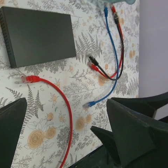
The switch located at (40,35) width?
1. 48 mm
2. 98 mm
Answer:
2
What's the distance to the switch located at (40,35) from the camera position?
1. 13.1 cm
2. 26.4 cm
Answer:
2
